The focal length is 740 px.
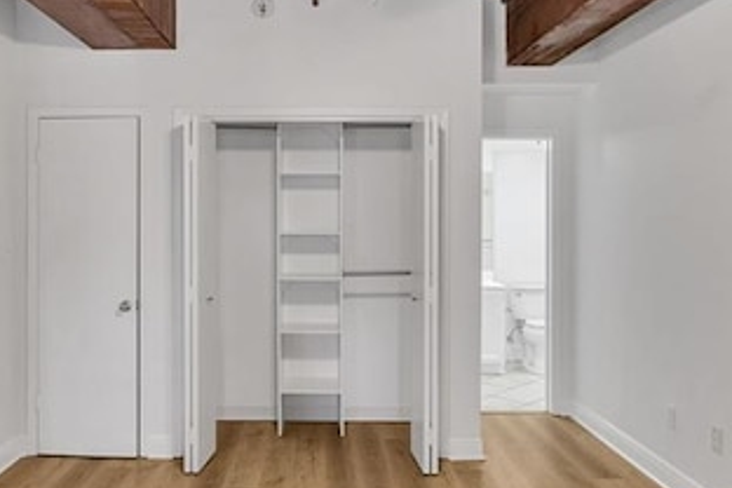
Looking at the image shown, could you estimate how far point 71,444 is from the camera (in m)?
4.26

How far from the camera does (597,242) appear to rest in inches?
193

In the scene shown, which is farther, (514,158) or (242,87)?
(514,158)

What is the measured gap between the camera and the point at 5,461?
13.2 feet

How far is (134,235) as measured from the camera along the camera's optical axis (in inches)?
168

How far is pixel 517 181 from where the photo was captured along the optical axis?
7528mm

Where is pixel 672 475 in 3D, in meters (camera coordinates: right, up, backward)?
(1.55, -1.18, -3.90)

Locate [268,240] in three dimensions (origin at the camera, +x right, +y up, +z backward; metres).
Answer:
(-0.66, 0.03, -4.86)

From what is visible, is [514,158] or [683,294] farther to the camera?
[514,158]

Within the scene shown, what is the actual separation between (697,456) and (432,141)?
2.03 m

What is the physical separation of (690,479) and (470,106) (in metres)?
2.25

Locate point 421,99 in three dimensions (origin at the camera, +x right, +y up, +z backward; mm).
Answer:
(312, 845, -4304)

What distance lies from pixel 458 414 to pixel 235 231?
1833 mm

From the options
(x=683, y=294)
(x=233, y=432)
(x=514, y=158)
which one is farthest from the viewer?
(x=514, y=158)

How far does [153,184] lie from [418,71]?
1.69 m

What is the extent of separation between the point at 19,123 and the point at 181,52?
103 cm

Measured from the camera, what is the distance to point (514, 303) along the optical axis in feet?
23.9

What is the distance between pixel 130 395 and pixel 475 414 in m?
2.01

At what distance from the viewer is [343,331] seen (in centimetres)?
480

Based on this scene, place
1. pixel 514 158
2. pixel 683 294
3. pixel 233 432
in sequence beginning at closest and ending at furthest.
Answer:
pixel 683 294 < pixel 233 432 < pixel 514 158

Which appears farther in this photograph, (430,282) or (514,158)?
(514,158)

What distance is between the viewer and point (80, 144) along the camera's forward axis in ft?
13.9

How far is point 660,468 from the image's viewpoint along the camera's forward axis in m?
4.03
